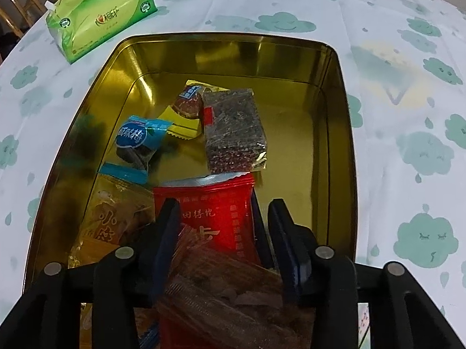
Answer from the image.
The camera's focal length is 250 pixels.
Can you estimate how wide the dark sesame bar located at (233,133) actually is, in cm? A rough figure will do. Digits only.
4
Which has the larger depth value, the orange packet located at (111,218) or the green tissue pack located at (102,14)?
green tissue pack
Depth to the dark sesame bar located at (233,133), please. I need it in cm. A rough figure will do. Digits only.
14
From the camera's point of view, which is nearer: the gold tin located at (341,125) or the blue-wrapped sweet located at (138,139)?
gold tin
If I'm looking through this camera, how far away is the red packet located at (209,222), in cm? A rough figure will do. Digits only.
13
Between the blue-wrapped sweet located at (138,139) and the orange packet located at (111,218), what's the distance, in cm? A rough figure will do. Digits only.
6
